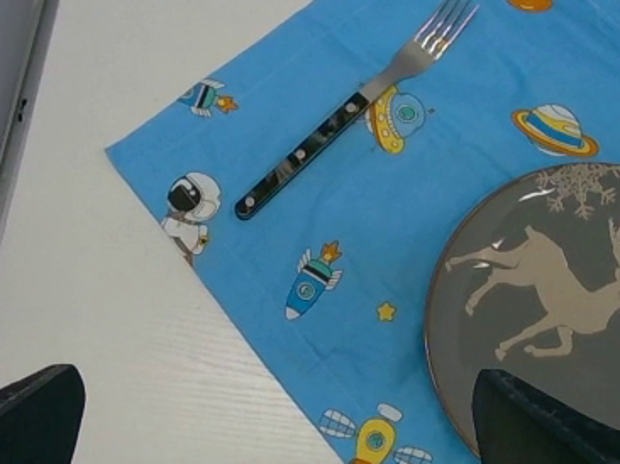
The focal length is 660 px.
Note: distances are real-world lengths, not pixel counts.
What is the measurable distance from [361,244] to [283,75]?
133 mm

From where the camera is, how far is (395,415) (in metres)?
0.39

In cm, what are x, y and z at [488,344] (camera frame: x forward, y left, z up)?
(39.5, -10.8, -6.8)

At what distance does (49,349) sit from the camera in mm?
418

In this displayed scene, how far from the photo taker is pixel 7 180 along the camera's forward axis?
1.564ft

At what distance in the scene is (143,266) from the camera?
432 mm

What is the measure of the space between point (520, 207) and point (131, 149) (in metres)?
0.26

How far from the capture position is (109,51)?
1.593 ft

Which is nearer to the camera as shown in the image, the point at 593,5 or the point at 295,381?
the point at 295,381

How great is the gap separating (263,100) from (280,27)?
5.8 centimetres

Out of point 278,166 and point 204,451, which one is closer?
point 204,451

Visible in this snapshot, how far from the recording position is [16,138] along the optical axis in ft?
1.58

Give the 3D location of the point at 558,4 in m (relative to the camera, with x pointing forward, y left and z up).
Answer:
(0.477, -0.171, 0.156)

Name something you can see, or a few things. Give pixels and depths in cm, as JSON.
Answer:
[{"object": "fork", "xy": [351, 109], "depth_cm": 45.2}]

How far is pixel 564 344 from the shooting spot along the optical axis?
0.40 meters

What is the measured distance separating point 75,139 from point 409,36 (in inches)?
9.49

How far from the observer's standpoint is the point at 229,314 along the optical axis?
0.42 m
